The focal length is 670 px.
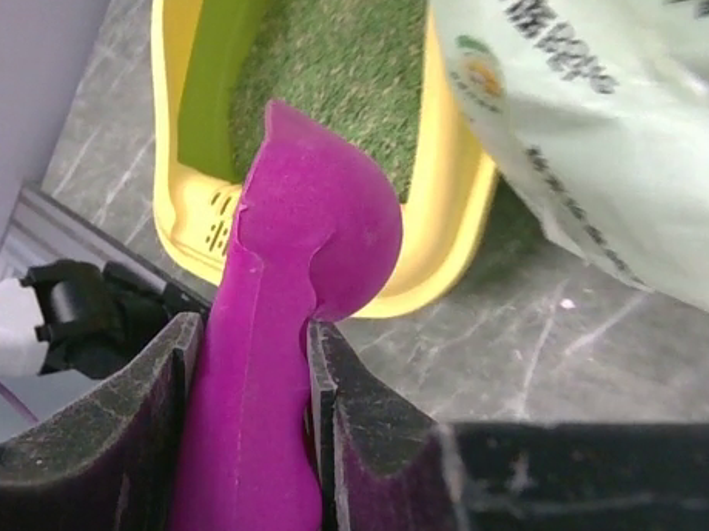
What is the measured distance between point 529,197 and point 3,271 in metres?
0.654

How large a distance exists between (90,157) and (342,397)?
698 mm

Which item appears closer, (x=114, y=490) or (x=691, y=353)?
(x=114, y=490)

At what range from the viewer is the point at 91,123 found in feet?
2.369

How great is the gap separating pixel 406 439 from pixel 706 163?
0.199 metres

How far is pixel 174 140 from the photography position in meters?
0.514

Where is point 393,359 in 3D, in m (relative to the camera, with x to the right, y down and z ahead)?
(0.028, 0.071, 0.512)

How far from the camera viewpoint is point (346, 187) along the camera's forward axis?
0.605 feet

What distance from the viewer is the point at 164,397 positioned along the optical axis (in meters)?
0.108

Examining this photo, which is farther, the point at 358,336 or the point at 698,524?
the point at 358,336

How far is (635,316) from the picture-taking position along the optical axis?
436 mm

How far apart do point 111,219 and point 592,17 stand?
0.559 meters

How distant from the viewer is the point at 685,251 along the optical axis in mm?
247

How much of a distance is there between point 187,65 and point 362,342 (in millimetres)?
266

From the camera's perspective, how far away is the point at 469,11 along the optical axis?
28.8 centimetres

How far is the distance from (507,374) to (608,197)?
0.741 ft

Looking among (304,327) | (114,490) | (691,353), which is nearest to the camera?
(114,490)

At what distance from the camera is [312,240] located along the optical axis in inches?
6.72

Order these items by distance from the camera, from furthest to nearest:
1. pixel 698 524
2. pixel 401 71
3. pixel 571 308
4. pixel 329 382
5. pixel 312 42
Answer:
1. pixel 312 42
2. pixel 401 71
3. pixel 571 308
4. pixel 329 382
5. pixel 698 524

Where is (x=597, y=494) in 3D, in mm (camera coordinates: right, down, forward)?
(12, 11, 35)

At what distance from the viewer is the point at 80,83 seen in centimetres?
74.0

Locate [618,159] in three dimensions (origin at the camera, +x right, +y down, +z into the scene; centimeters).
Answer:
(9.8, -4.0, 26.1)

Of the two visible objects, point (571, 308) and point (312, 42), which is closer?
point (571, 308)
